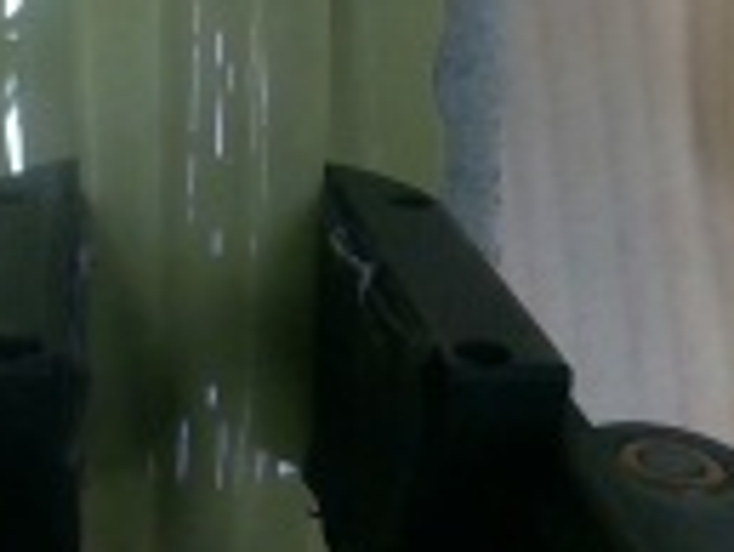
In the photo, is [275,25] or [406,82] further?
[406,82]

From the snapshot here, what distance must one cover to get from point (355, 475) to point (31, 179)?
1.35 inches

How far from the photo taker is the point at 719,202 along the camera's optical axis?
7.58 inches

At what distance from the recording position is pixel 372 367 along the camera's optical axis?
0.09m

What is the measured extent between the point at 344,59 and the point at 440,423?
0.04 metres

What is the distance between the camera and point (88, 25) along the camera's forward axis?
9.2 centimetres

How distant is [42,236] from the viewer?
0.09 meters

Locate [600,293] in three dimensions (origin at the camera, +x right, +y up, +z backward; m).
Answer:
(0.032, -0.002, -0.191)

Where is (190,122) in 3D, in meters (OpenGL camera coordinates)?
(-0.014, 0.012, -0.094)

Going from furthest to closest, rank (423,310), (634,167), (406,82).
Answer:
(634,167), (406,82), (423,310)

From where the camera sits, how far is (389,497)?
0.09 metres

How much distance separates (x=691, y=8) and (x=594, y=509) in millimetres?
123

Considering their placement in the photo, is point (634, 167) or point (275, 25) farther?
point (634, 167)

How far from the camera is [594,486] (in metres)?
0.08

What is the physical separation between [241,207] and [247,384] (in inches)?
0.54

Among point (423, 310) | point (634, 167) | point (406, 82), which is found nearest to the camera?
point (423, 310)

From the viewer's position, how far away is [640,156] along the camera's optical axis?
0.19 meters

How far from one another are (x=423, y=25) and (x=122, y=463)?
1.99 inches

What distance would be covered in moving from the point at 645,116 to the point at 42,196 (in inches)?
4.43

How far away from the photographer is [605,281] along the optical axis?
190 millimetres

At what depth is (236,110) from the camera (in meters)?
0.10

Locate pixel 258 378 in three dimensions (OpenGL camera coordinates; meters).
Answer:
(-0.009, -0.008, -0.098)

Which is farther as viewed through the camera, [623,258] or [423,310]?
[623,258]
